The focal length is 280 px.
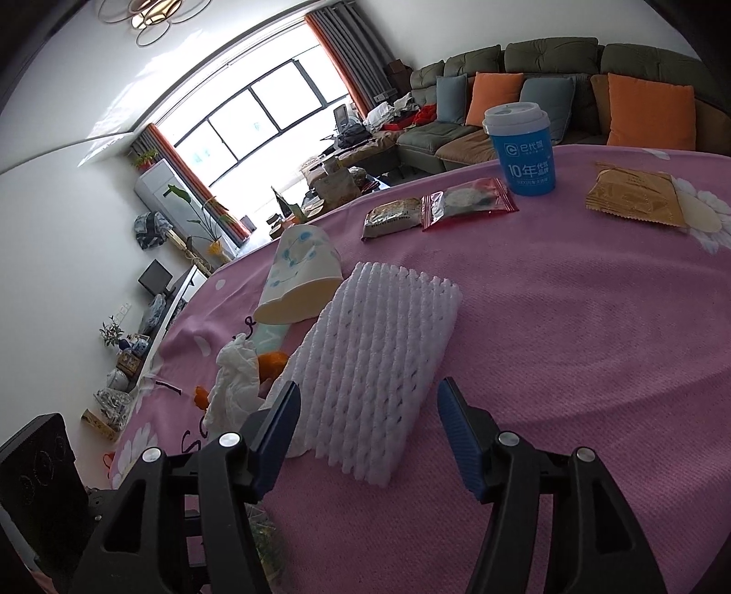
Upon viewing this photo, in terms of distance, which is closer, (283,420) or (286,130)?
(283,420)

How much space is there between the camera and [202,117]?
10.099 ft

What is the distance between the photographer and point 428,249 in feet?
0.68

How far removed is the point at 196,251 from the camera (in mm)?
2887

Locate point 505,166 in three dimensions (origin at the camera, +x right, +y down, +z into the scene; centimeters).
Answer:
(11.7, -12.7, 19.4)

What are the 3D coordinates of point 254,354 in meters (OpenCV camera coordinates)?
(-0.072, 0.024, 0.168)

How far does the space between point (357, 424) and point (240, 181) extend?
16.874ft

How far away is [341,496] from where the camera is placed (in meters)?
0.12

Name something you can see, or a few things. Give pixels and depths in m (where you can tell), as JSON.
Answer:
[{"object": "blue lidded cup", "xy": [521, 146], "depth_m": 0.165}, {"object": "brown sachet", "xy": [635, 197]}]

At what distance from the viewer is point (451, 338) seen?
0.15 metres

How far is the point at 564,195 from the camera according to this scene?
0.17m

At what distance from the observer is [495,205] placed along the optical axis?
204 mm

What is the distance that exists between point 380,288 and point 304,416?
3.22 inches

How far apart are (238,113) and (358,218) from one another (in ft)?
16.67

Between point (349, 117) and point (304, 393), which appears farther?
point (349, 117)

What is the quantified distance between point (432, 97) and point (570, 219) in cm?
252.4

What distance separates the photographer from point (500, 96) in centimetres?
106.1

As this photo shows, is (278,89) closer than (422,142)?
No
